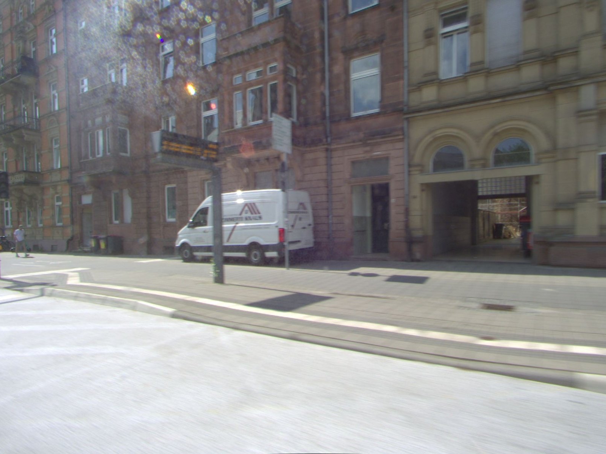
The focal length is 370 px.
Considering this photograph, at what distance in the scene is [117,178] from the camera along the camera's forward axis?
19.8m

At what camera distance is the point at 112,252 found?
2047 centimetres

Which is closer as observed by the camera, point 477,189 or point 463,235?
point 463,235

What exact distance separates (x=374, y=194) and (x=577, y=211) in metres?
7.05

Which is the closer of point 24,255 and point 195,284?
point 195,284

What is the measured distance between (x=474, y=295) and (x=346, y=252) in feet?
22.2

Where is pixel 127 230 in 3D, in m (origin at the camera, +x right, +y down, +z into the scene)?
(-9.81, 0.22, 21.11)

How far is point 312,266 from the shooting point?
12.3 meters

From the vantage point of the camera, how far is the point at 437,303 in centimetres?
669

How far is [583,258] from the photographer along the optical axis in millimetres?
9538

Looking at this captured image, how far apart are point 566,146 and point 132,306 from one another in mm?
11162

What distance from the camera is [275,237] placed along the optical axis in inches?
484

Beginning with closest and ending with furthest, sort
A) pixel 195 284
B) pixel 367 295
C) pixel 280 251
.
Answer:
pixel 367 295, pixel 195 284, pixel 280 251

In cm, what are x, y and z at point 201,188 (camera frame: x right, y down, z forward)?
(-488, -175, 1812)

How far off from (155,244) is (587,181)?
734 inches

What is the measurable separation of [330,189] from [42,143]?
77.3 ft

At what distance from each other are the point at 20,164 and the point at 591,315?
35434mm

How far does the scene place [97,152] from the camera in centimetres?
2088

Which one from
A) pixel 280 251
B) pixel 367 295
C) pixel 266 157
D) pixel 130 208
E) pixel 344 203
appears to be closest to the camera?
pixel 367 295

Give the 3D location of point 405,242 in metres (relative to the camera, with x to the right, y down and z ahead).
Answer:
(3.47, 0.51, 12.45)

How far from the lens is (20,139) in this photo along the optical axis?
1071 inches

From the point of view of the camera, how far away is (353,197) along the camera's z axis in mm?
14074

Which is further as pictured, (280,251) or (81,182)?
(81,182)
